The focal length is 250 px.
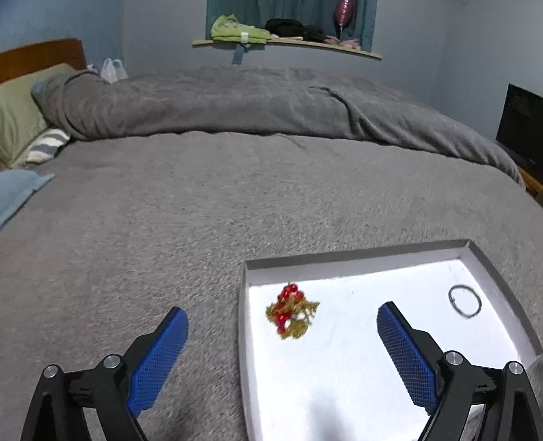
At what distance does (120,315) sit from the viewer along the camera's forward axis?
8.17 inches

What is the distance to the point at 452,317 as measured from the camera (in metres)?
0.202

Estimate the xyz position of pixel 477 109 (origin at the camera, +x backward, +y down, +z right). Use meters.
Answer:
(-1.342, -0.938, 1.607)

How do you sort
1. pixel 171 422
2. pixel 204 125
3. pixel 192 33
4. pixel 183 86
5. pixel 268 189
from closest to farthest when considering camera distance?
1. pixel 171 422
2. pixel 268 189
3. pixel 204 125
4. pixel 183 86
5. pixel 192 33

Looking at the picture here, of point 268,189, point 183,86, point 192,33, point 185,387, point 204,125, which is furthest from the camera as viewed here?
point 192,33

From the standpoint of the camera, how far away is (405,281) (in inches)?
9.78

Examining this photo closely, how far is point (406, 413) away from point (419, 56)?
105.48 inches

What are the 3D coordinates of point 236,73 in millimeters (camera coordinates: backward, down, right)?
(-977, -657, -163)

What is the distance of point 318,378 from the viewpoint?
0.170m

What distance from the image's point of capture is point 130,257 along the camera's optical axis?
0.894ft

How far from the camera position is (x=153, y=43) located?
5.169 feet

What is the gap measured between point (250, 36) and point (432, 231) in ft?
6.696

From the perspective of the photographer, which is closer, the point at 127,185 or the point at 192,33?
the point at 127,185

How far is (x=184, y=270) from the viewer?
0.859 feet

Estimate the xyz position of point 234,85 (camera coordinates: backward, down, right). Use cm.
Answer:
(-77.7, -46.9, -13.2)

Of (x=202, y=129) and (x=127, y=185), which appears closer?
(x=127, y=185)

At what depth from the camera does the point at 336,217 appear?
349mm

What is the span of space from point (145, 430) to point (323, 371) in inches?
6.12

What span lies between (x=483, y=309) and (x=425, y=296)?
87 mm

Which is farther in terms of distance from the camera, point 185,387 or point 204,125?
point 204,125

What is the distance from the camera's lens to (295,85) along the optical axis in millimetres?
766

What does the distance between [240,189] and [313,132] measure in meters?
0.330

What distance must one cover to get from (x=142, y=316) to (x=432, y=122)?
0.852 meters
